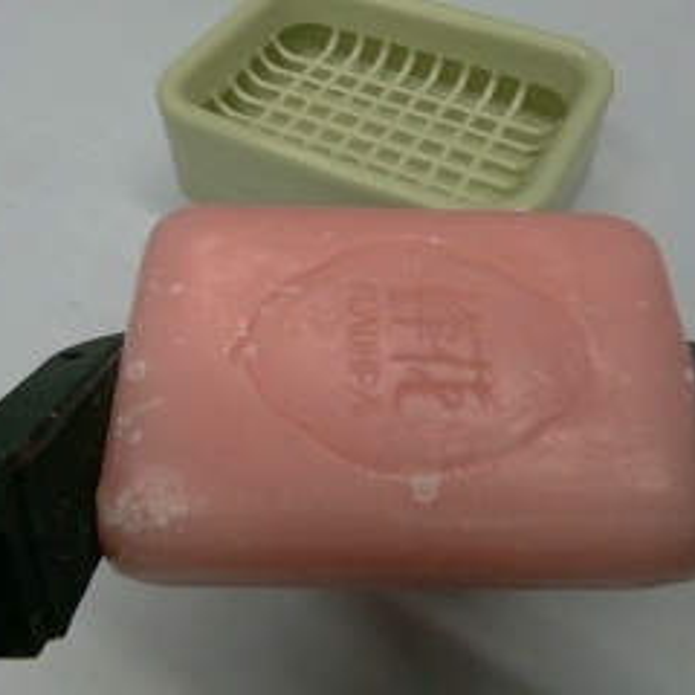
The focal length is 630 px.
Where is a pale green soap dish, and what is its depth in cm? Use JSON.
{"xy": [395, 99], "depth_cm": 20.6}
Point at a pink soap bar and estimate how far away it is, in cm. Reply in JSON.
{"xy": [409, 395], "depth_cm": 7.4}
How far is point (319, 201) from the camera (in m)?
0.171
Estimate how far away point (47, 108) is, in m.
0.234
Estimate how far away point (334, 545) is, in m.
0.068
